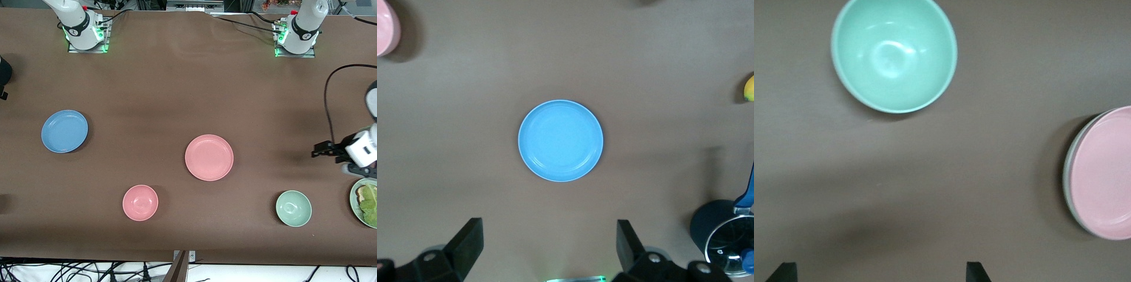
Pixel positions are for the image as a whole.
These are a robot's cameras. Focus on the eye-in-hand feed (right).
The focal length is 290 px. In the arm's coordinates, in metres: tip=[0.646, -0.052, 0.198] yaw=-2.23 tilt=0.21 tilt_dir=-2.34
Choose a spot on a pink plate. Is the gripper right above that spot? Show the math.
Pink plate: at (1108, 174)
Where the gripper would land: (859, 192)
Gap right in the image ≈ 0.375 m
Gap up in the image ≈ 0.002 m
Image right, in the arm's axes = (cos(yaw), sin(yaw)) = (cos(-2.23), sin(-2.23)) = (-0.612, -0.790)
Image up, in the arm's axes = (-sin(yaw), cos(yaw)) = (0.790, -0.612)
Move = gap right × image right + gap up × image up = 0.375 × (-0.612, -0.790) + 0.002 × (0.790, -0.612) = (-0.228, -0.297) m
Target = tip + move = (0.646, -0.052) + (-0.228, -0.297) = (0.418, -0.349) m
Distance to move = √((-0.228)² + (-0.297)²) = 0.374 m
Lined up (within 0.02 m)? 0.374 ≥ 0.02, so no
